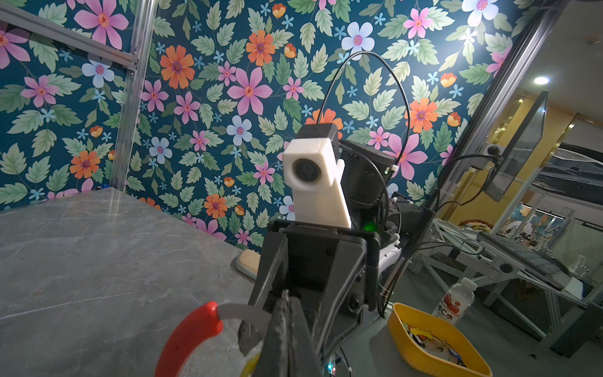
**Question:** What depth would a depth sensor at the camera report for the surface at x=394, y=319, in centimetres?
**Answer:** Estimated at 60 cm.

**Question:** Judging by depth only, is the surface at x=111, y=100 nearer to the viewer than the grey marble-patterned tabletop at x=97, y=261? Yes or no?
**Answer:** no

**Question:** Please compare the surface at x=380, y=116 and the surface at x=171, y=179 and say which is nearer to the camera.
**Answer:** The nearer one is the surface at x=380, y=116.

